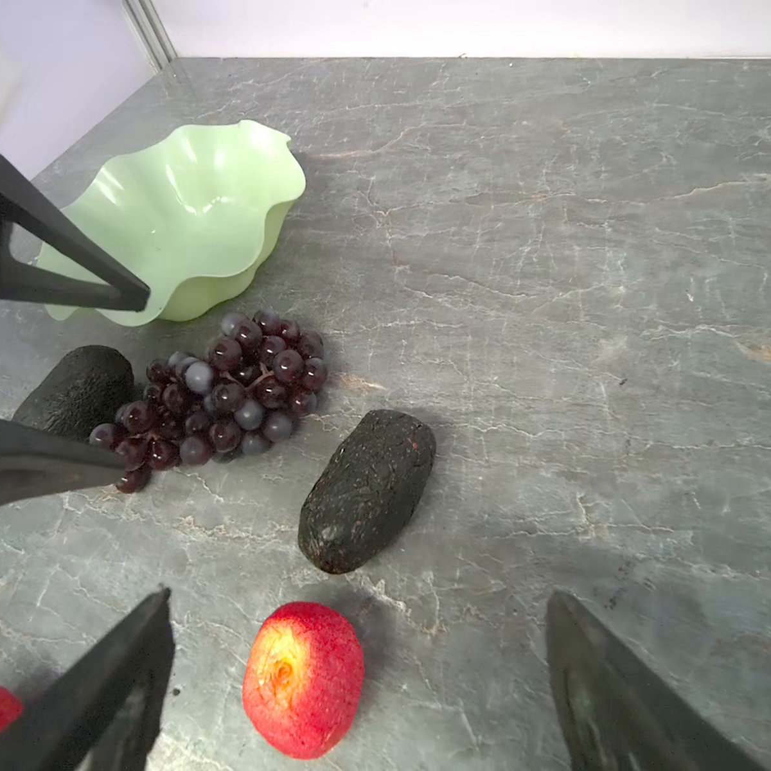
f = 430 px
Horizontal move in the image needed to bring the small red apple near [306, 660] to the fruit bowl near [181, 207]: left.
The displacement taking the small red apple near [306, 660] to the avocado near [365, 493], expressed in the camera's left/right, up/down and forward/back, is 1.0 inches right, 2.1 inches up and 1.2 inches forward.
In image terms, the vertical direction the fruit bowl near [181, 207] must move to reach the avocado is down.
